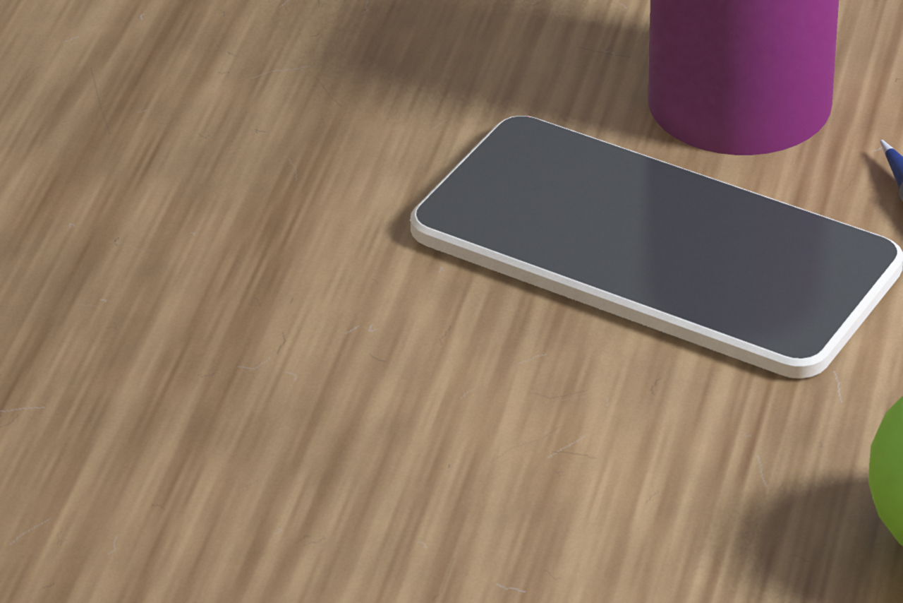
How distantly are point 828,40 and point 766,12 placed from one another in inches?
1.44

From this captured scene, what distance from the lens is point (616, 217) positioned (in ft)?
3.977

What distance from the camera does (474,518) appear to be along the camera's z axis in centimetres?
110.9

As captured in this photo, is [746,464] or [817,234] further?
[817,234]

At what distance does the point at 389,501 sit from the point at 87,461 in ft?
0.320

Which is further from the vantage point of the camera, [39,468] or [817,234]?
[817,234]

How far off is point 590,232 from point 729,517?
13.8cm

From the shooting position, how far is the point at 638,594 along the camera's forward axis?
42.61 inches

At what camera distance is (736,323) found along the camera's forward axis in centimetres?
116.8

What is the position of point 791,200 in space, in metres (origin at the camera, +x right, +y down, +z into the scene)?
(0.116, -0.035, 1.231)

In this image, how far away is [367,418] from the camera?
3.762ft

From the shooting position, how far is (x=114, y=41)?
1310 mm

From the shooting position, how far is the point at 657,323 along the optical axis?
46.23 inches

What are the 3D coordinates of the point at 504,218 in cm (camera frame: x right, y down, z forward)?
(1.8, -2.8, 121.2)

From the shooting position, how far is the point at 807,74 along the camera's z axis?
123.9cm

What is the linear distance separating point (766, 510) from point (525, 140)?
0.639 feet

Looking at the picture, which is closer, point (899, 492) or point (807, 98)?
point (899, 492)
